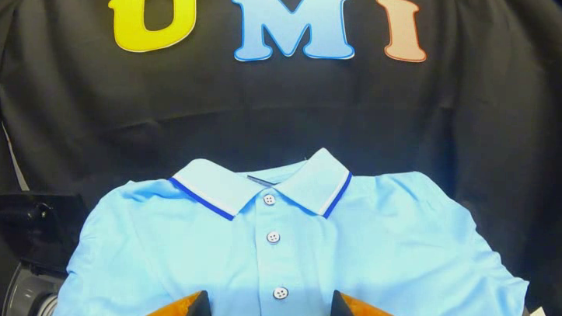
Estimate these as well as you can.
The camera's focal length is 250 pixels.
the light blue polo shirt at (277, 252) camera range (centimeters): 17
lens-to-point at (265, 41) distance (centimeters): 71
the light blue polo shirt at (277, 252) to the point at (265, 41) straight line (centimeters): 73
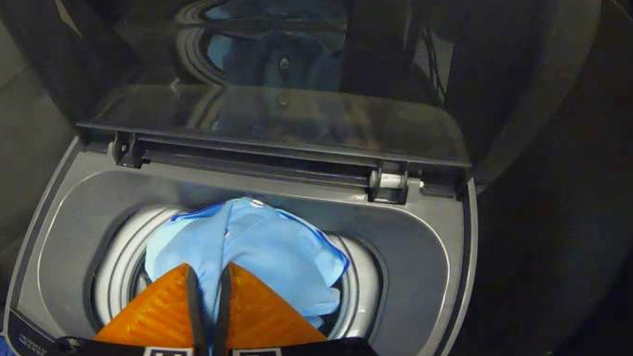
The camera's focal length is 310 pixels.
the drum at (118, 260) camera range (centimeters): 27
lens-to-dark lid at (264, 31) distance (centimeters): 14
the open washing machine at (433, 265) to the point at (436, 315) straight line (centimeters): 5
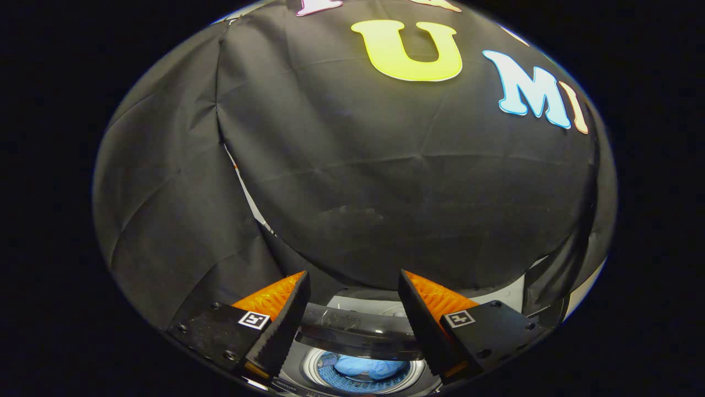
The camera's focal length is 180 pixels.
the point at (280, 151) camera range (centimeters): 49
lens-to-lid at (352, 328) distance (centimeters): 27
the lid at (352, 328) to the booth wall at (385, 193) straight line (centimeters): 46
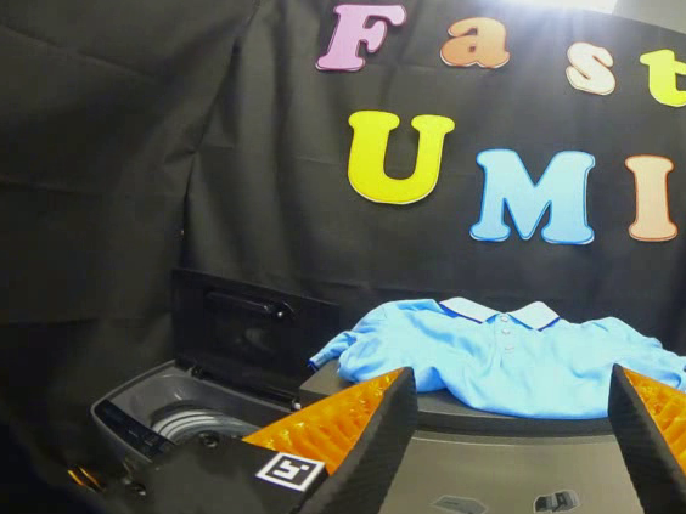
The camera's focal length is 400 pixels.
the light blue polo shirt at (509, 355) camera range (centimeters): 37
lens-to-point at (218, 309) distance (centimeters): 70
the light blue polo shirt at (509, 355) to the point at (636, 89) straight line (centimeters): 120
